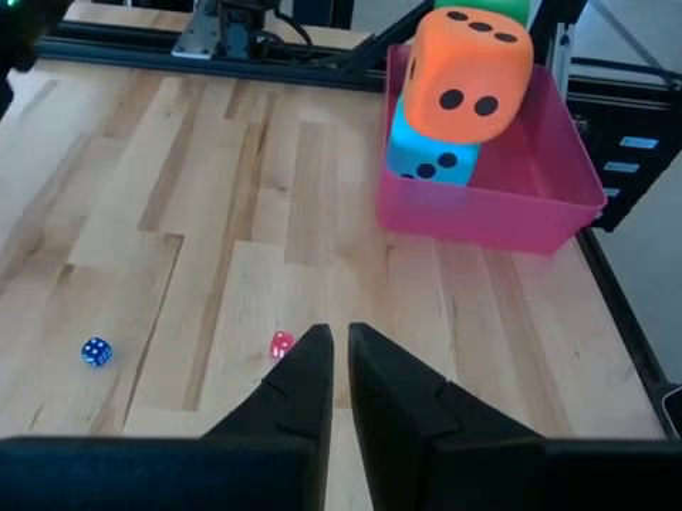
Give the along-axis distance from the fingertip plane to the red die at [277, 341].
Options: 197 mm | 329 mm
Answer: 197 mm
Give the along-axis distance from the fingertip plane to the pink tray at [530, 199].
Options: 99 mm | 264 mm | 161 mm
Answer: 264 mm
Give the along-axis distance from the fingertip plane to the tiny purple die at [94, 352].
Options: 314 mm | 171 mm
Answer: 171 mm
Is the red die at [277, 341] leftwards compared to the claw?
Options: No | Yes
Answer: Yes
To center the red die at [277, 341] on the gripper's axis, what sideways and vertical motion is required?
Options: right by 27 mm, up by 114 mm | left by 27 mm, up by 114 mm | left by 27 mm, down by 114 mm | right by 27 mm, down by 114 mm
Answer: left by 27 mm, down by 114 mm
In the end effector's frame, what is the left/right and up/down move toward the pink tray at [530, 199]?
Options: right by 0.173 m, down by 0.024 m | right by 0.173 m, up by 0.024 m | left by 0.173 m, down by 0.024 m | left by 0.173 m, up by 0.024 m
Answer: right by 0.173 m, down by 0.024 m
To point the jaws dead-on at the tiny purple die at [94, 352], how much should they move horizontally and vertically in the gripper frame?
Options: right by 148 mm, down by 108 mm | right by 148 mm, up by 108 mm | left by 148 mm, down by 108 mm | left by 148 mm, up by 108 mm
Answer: left by 148 mm, down by 108 mm
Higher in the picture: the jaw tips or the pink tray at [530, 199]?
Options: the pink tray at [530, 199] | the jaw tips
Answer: the pink tray at [530, 199]
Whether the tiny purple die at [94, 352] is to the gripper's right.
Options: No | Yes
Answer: No
